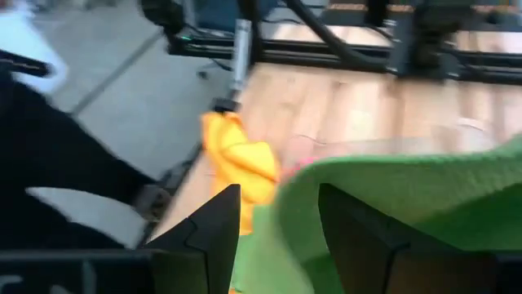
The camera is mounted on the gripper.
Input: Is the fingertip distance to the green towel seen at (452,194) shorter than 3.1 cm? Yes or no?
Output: no
